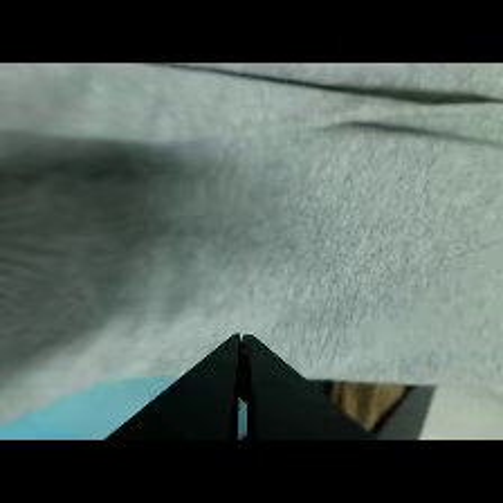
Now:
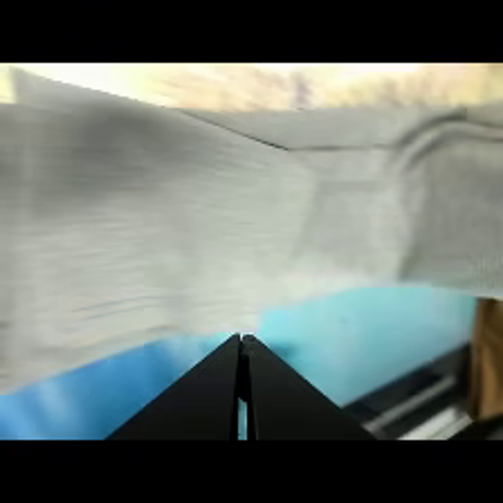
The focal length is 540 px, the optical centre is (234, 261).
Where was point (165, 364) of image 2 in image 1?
out of view
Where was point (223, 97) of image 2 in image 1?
out of view
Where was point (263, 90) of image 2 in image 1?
out of view
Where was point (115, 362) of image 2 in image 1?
out of view
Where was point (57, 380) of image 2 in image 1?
out of view
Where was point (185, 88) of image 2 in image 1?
out of view
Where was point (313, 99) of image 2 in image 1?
out of view
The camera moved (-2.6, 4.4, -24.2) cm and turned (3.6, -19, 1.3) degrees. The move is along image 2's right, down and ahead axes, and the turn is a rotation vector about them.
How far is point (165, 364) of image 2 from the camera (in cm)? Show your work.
Same point in image 1: out of view, so can't triangulate
Depth ~ 44.4 cm
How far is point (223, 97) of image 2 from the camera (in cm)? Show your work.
Same point in image 1: out of view, so can't triangulate
Depth ~ 41.5 cm
